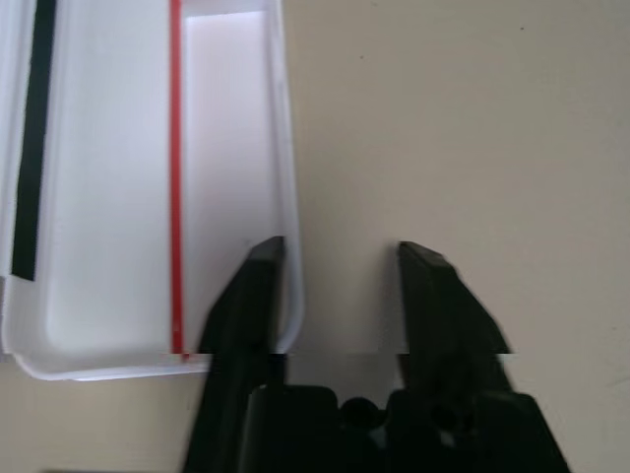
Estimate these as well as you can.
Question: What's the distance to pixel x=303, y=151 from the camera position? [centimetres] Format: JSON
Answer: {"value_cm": 13.2}

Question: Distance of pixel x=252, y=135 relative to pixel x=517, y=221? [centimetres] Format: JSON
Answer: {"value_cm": 9.4}

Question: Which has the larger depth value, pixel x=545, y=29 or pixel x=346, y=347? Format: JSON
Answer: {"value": "pixel x=545, y=29"}

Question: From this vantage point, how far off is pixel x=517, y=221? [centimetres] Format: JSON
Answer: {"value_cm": 12.5}

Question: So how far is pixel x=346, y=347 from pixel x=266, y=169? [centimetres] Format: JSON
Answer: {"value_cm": 6.5}

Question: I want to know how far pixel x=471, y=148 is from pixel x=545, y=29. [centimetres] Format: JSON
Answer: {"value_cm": 5.9}

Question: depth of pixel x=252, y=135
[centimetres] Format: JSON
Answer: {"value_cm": 13.8}

